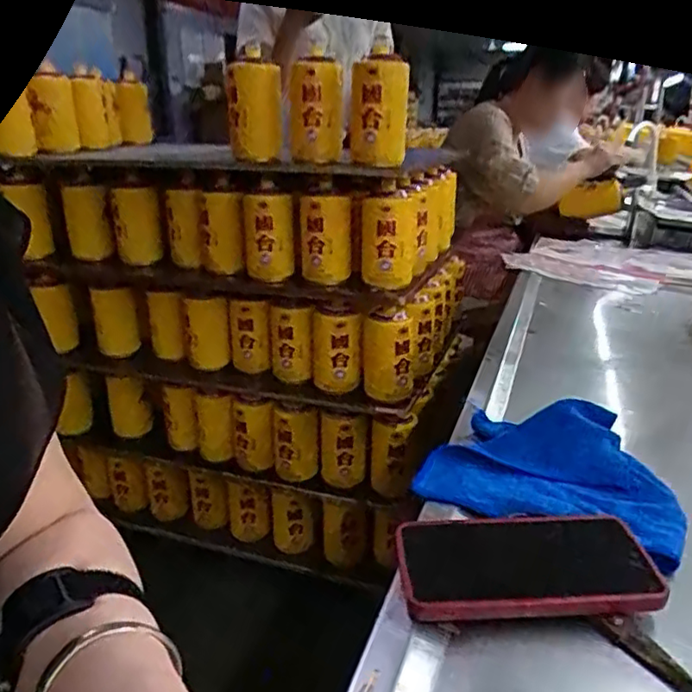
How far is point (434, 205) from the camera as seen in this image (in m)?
1.164

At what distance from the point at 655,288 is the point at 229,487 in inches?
37.38

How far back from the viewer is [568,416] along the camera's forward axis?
0.581 meters

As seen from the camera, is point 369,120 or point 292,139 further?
point 292,139

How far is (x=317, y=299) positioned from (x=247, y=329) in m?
0.180

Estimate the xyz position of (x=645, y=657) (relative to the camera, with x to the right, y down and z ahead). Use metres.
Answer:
(0.178, 0.185, 0.366)

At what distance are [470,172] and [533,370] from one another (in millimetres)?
537

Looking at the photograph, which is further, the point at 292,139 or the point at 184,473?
the point at 184,473

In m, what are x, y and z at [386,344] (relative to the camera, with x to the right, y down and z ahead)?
(0.069, -0.002, 1.056)

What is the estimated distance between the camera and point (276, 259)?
1.054 metres

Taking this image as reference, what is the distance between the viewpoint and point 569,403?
1.937 ft

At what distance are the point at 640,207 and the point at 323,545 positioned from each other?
124.1 cm

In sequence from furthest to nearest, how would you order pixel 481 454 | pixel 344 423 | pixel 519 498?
1. pixel 344 423
2. pixel 481 454
3. pixel 519 498

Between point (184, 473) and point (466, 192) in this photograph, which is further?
point (466, 192)

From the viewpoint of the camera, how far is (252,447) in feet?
4.025

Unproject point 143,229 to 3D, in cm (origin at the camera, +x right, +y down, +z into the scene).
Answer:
(-39.2, -22.5, 119.2)

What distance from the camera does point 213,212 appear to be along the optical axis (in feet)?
3.574

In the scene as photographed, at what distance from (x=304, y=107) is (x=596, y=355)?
733 millimetres

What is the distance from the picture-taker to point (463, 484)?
20.42 inches

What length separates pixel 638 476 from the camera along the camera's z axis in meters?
0.526

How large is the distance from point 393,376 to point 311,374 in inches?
6.23

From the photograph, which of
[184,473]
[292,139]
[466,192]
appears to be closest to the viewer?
[292,139]

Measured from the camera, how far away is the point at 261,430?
3.917 feet
